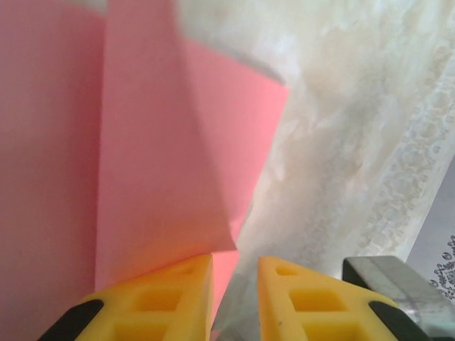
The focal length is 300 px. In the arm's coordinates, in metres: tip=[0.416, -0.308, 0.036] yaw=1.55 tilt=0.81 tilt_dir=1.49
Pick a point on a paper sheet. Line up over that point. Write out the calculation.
Paper sheet: pixel (146, 172)
Where the gripper would land: (214, 252)
Gap right in the image ≈ -0.017 m
Gap up in the image ≈ 0.037 m
Image right, in the arm's axes = (cos(yaw), sin(yaw)) = (cos(1.55), sin(1.55)) = (0.021, 1.000)
Image up, in the arm's axes = (-sin(yaw), cos(yaw)) = (-1.000, 0.021)
Move = gap right × image right + gap up × image up = -0.017 × (0.021, 1.000) + 0.037 × (-1.000, 0.021) = (-0.037, -0.016) m
Target = tip + move = (0.416, -0.308) + (-0.037, -0.016) = (0.379, -0.324) m
Length of the move = √((-0.037)² + (-0.016)²) = 0.040 m
Lined up before moving (within 0.02 m)? 0.040 ≥ 0.02, so no
